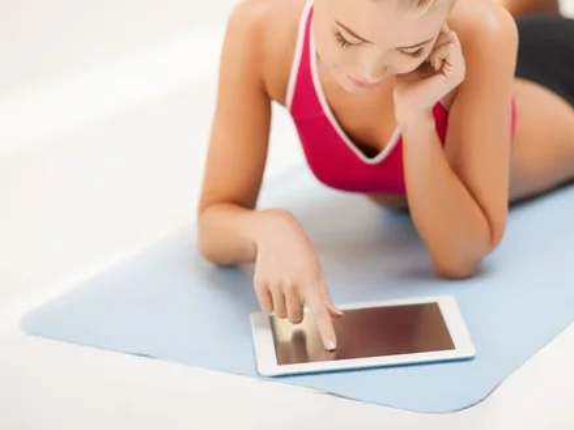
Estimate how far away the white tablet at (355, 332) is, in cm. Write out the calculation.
Edges: (253, 344), (467, 326)
Physical size ≈ 24.2 cm
Apparent size = sqrt((467 - 253)^2 + (344 - 326)^2) = 215 px
Focal length ≈ 2240 px
Distance from the camera = focal length * physical size / apparent size = 2240 * 24.2 / 215 = 252.1 cm
